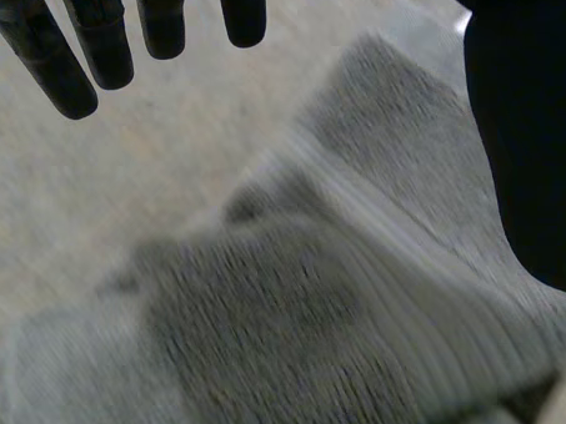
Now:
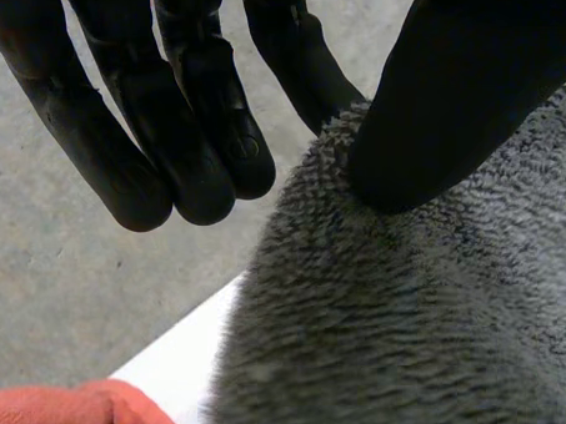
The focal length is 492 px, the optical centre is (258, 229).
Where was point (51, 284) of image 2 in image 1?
[178, 139]
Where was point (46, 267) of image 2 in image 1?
[171, 120]
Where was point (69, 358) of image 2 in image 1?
[203, 220]
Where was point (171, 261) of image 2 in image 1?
[294, 106]
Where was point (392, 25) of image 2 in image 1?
out of view
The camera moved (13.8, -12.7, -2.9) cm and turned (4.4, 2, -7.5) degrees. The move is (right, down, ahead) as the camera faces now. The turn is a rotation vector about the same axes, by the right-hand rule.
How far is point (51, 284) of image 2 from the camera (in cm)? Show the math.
Match in image 1: (178, 139)
Lens distortion: small
With the camera's turn undone = (178, 139) rotated by (-4.4, -2, 7.5) degrees = (171, 166)
Shift in x = 171 - 51 = 120 px
Pixels from centre = 171 - 258 = -87 px
Depth = (focal length * move right - pixels from centre * move ahead) / shift = (492 * 13.8 - (-87) * (-2.9)) / 120 = (6789.6 - 252.3) / 120 = 6537.3 / 120 = 54.5 cm
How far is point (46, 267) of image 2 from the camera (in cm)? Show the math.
Match in image 1: (171, 120)
Lens distortion: small
With the camera's turn undone = (171, 120) rotated by (-4.4, -2, 7.5) degrees = (167, 147)
Shift in x = 167 - 46 = 121 px
Pixels from centre = 167 - 258 = -91 px
Depth = (focal length * move right - pixels from centre * move ahead) / shift = (492 * 13.8 - (-91) * (-2.9)) / 121 = (6789.6 - 263.9) / 121 = 6525.7 / 121 = 53.9 cm
